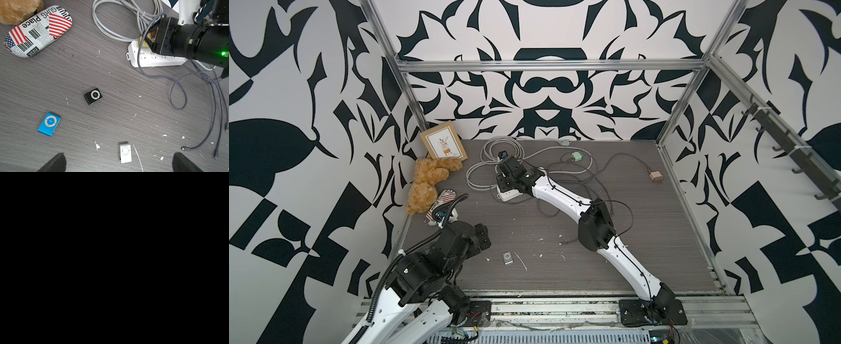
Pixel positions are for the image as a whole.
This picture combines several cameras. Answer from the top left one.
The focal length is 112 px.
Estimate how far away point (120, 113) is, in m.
0.31
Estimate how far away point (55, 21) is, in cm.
27.3
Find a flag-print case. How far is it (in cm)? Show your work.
Location: (38, 31)
Edge pixels: (9, 51), (67, 11)
Size in the image = sqrt((67 - 9)**2 + (51 - 11)**2) = 70 px
Real size ~ 16.1 cm
Depth = focal length * real size / size in the image = 112 * 16.1 / 70 = 25.8 cm
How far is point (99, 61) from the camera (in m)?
0.32
